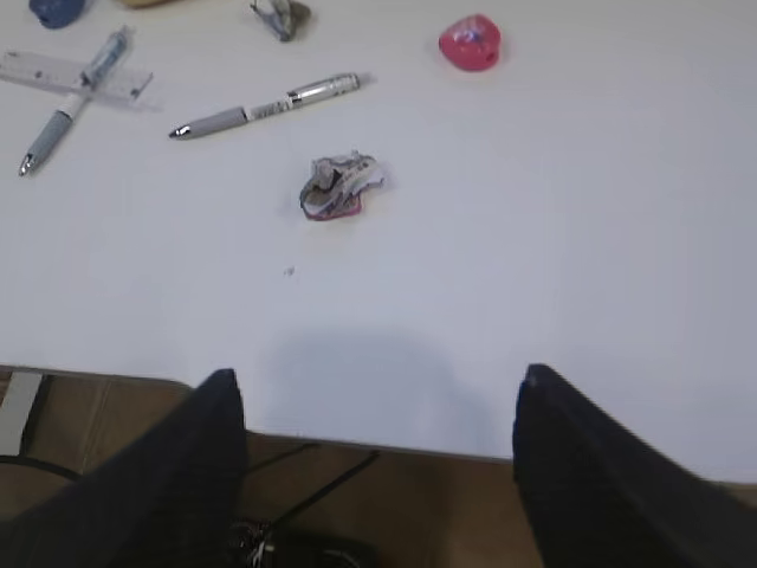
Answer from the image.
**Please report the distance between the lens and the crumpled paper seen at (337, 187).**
35.4 centimetres

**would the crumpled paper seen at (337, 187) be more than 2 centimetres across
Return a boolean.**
true

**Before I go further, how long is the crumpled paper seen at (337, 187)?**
5.4 centimetres

